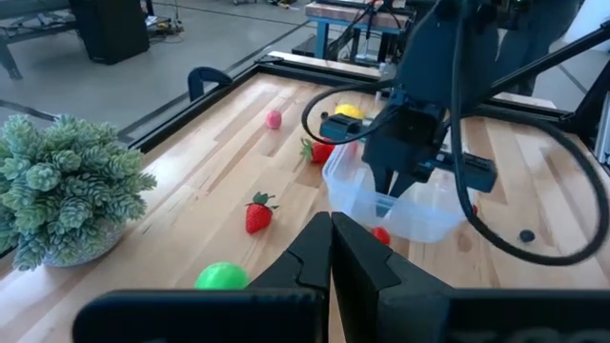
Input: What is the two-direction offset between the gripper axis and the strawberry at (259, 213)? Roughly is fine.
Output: Left 7 centimetres, then down 11 centimetres
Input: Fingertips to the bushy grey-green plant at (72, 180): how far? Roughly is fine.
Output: Around 26 centimetres
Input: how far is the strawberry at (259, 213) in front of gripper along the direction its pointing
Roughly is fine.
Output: Around 23 centimetres
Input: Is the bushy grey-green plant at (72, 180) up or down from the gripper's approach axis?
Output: Down
